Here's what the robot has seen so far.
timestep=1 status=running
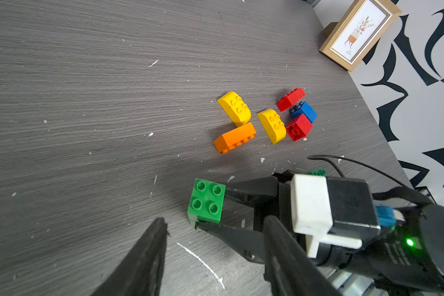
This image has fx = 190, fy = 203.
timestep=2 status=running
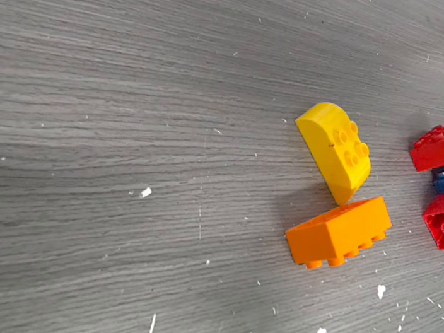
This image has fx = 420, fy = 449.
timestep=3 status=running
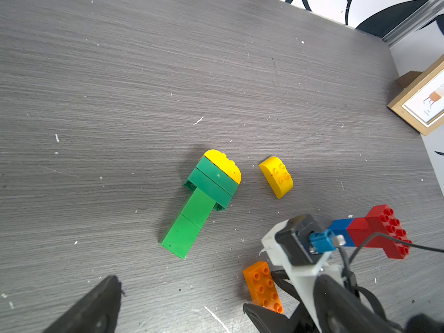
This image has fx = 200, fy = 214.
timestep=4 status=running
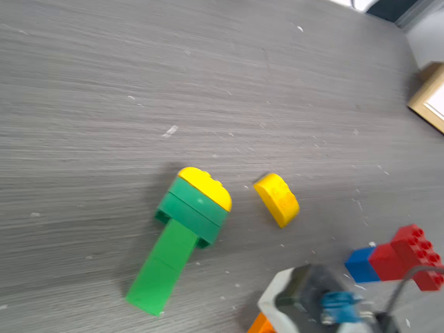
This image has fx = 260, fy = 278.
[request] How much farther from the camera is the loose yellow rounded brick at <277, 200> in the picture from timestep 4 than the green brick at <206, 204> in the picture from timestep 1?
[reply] 14 cm
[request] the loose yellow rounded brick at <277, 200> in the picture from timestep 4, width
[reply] 4 cm
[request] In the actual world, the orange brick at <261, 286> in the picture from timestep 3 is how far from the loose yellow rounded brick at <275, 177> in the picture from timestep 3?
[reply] 15 cm
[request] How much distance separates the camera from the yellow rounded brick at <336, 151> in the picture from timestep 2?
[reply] 27 cm
